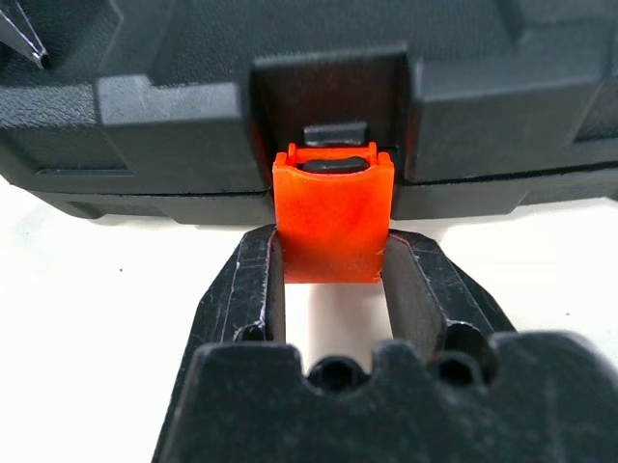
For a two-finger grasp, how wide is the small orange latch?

about 2.7 centimetres

